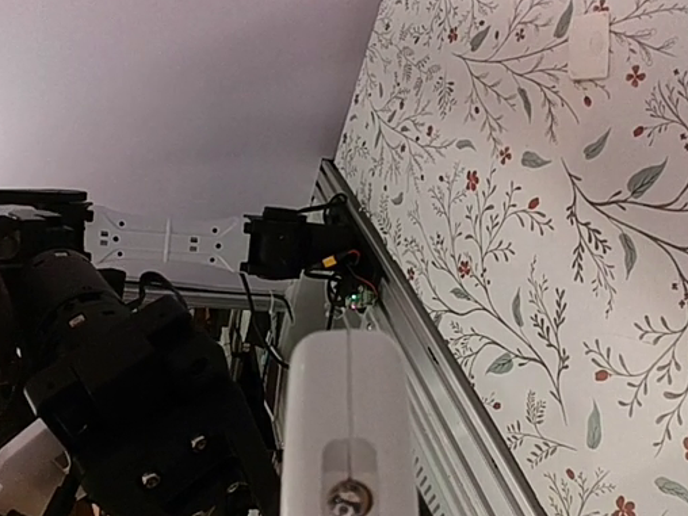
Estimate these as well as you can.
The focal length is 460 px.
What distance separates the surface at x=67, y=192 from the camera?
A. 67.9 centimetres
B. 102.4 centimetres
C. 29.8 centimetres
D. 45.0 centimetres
D
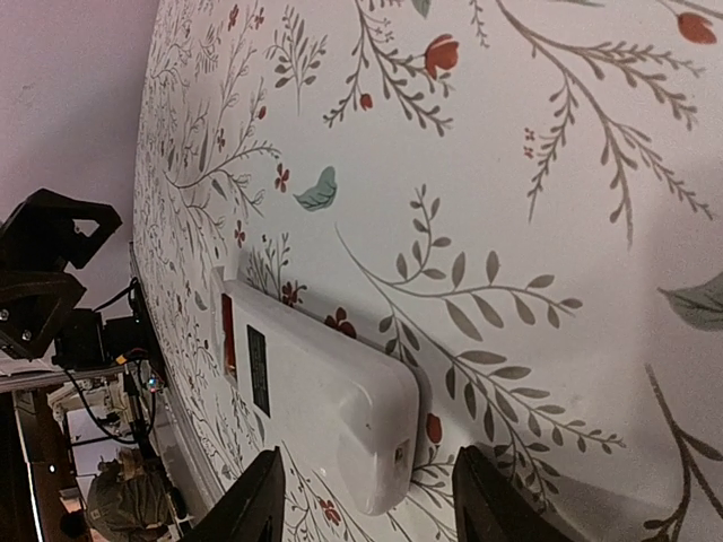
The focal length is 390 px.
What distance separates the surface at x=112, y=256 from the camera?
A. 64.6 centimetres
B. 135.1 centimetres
A
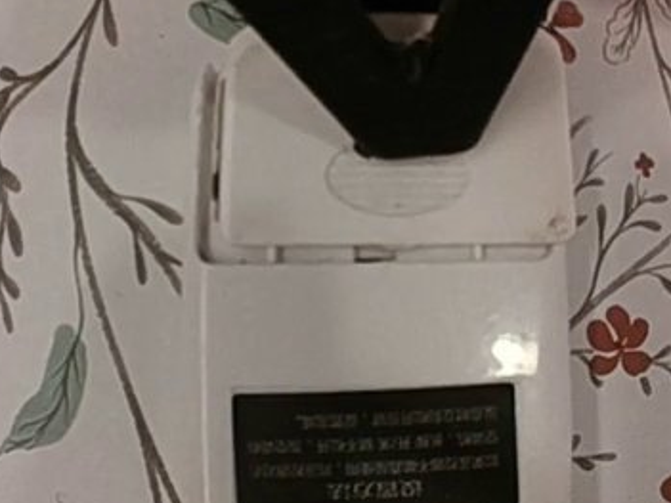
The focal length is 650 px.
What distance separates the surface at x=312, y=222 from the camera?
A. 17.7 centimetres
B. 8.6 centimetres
B
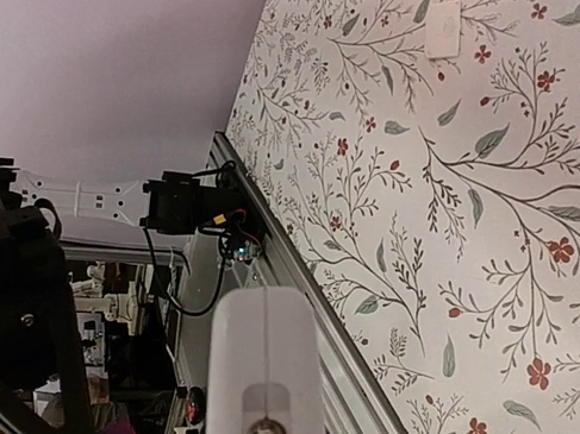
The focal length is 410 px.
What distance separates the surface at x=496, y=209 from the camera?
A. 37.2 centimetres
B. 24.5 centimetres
B
